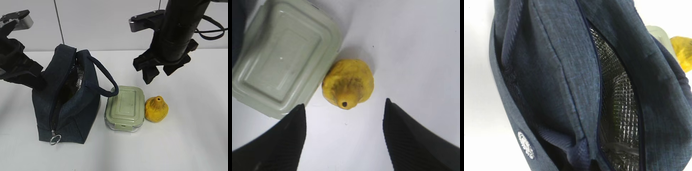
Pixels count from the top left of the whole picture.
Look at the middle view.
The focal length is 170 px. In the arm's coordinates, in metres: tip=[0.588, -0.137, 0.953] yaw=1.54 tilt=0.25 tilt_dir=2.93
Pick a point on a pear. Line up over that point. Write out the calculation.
Pear: pixel (348, 83)
Going straight down, the gripper lands at: (340, 88)
Error right in the picture: about 0.009 m
Error up in the picture: about 0.004 m
Picture right, in the arm's axes = (cos(yaw), sin(yaw)) = (cos(1.54), sin(1.54)) = (0.031, 1.000)
Picture up, in the arm's axes = (-sin(yaw), cos(yaw)) = (-1.000, 0.031)
Move = error right * picture right + error up * picture up = 0.009 * (0.031, 1.000) + 0.004 * (-1.000, 0.031) = (-0.004, 0.009) m
Target = tip + move = (0.588, -0.137) + (-0.004, 0.009) = (0.584, -0.128) m
Length of the move = sqrt((-0.004)^2 + 0.009^2) = 0.010 m
Lined up already (within 0.02 m)? 0.010 < 0.02, so yes
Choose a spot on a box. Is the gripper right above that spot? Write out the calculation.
Box: pixel (282, 60)
Going straight down, the gripper lands at: (340, 88)
Error right in the picture: about -0.069 m
Error up in the picture: about 0.031 m
Picture right, in the arm's axes = (cos(yaw), sin(yaw)) = (cos(1.54), sin(1.54)) = (0.031, 1.000)
Picture up, in the arm's axes = (-sin(yaw), cos(yaw)) = (-1.000, 0.031)
Move = error right * picture right + error up * picture up = -0.069 * (0.031, 1.000) + 0.031 * (-1.000, 0.031) = (-0.033, -0.068) m
Target = tip + move = (0.588, -0.137) + (-0.033, -0.068) = (0.555, -0.205) m
Length of the move = sqrt((-0.033)^2 + (-0.068)^2) = 0.076 m
Lined up (within 0.02 m)? 0.076 >= 0.02, so no
